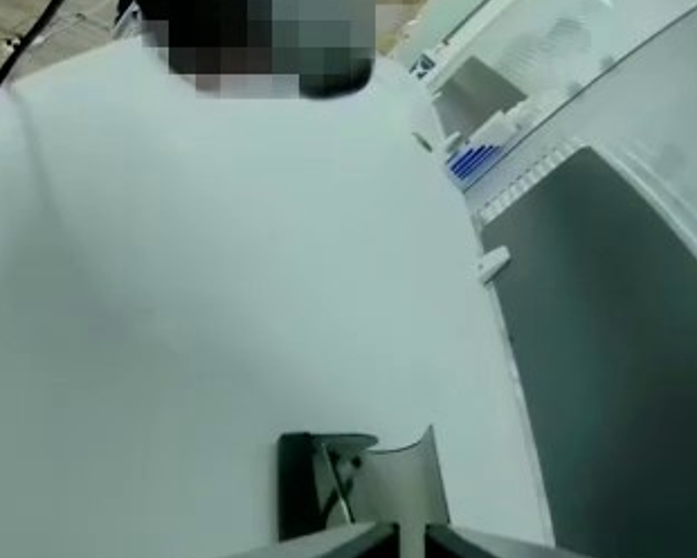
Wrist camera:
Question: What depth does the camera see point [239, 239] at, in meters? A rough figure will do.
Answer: Close to 0.26 m.

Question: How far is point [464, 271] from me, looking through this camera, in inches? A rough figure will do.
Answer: Close to 18 in.

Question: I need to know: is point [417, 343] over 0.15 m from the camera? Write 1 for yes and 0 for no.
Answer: 1

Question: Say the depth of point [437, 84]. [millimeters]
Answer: I'd estimate 1324 mm.

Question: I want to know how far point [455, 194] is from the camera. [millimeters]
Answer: Point [455, 194] sits about 677 mm away.

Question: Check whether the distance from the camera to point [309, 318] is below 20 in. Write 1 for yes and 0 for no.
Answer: 1

